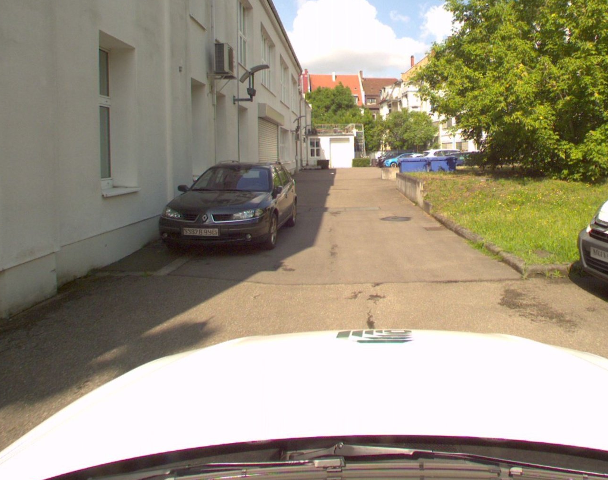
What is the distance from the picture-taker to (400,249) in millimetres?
7796

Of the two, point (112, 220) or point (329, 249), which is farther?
point (329, 249)

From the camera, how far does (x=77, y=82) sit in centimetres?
576

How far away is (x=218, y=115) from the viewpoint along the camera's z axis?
12.4 meters

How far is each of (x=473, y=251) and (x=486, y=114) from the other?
8.05 metres

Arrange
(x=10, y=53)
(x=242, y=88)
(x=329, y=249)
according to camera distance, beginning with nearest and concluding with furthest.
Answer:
(x=10, y=53), (x=329, y=249), (x=242, y=88)

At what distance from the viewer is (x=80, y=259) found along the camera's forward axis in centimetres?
613

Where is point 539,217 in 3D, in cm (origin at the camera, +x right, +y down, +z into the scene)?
(498, -44, 916)

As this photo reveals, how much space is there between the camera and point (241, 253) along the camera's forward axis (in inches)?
310

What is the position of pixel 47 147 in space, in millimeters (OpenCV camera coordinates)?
(-2754, -1036, 5367)

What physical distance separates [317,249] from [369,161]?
46792mm

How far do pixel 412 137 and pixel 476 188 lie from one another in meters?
47.3

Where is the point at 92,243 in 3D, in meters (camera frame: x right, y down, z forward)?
(-2.67, -0.02, 6.51)

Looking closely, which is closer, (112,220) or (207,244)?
(112,220)

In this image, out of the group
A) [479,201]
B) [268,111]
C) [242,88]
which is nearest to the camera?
[479,201]

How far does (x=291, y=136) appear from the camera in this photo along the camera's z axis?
1274 inches

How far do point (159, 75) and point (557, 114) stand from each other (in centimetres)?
1180

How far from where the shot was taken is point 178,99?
9489 millimetres

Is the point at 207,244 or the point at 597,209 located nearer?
the point at 597,209

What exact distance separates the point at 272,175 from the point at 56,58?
17.6 ft

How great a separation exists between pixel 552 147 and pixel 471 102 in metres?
2.80

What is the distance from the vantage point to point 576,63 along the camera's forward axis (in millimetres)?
11257

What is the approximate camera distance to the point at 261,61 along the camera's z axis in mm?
19549
